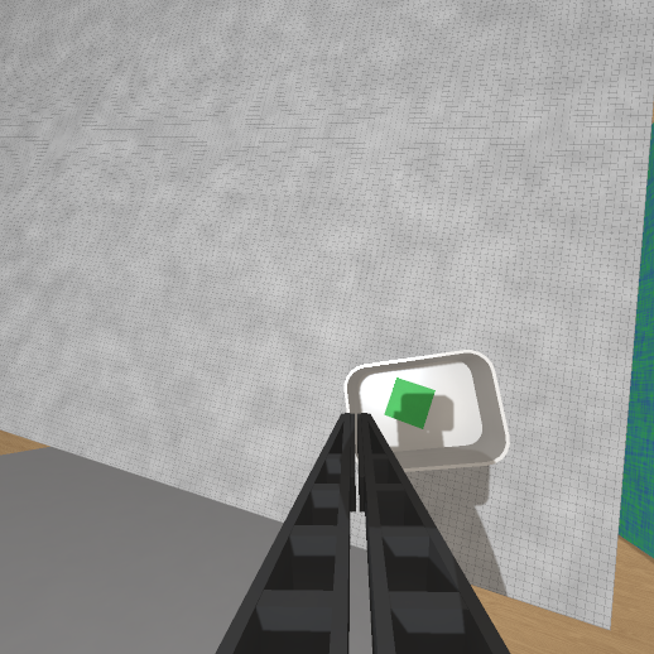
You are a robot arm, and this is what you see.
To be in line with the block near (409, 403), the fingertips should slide 6.9 cm right.
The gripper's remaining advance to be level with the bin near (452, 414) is 24.4 cm.
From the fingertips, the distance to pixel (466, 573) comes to 37.7 cm.
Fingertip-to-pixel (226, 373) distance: 39.4 cm.
